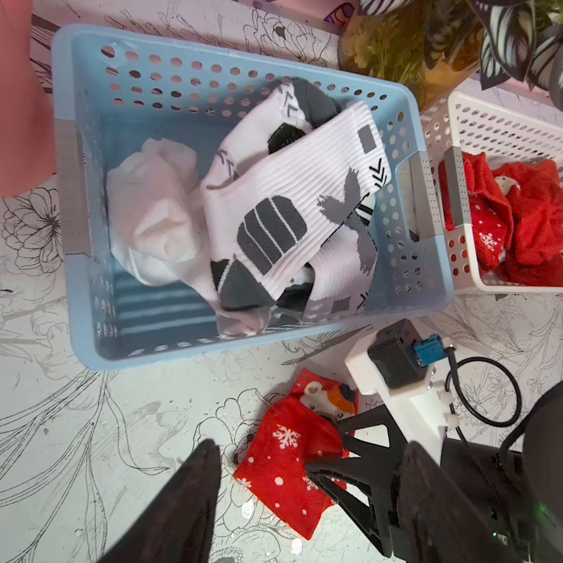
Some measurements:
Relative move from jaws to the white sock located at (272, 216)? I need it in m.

0.03 to the left, then 0.02 up, then 0.18 forward

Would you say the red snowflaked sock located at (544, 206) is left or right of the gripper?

right

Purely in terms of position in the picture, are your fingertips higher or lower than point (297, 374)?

lower

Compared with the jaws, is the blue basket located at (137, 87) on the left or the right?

left

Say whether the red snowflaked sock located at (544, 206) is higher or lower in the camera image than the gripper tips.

higher

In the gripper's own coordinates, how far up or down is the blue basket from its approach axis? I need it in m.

0.10 up

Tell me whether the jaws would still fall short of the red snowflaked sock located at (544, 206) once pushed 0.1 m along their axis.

yes

